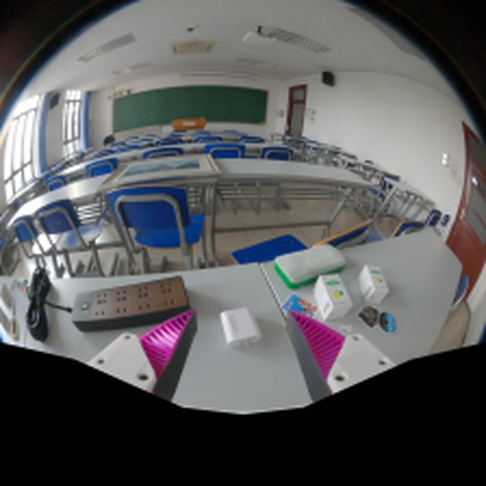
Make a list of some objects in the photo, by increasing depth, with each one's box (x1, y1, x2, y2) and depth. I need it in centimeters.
- white power adapter: [221, 308, 260, 347], 25.5 cm
- brown power strip: [72, 278, 191, 332], 26.2 cm
- round sticker: [380, 312, 397, 332], 27.4 cm
- small white box: [315, 273, 354, 319], 28.0 cm
- small white box: [358, 265, 388, 304], 30.2 cm
- blue chair: [106, 187, 206, 273], 74.3 cm
- framed picture: [100, 154, 219, 191], 95.7 cm
- blue chair: [85, 158, 117, 178], 132.3 cm
- blue chair: [143, 148, 184, 158], 138.5 cm
- blue chair: [204, 143, 245, 158], 161.3 cm
- blue chair: [260, 145, 293, 161], 174.2 cm
- green chalkboard: [113, 85, 267, 132], 546.7 cm

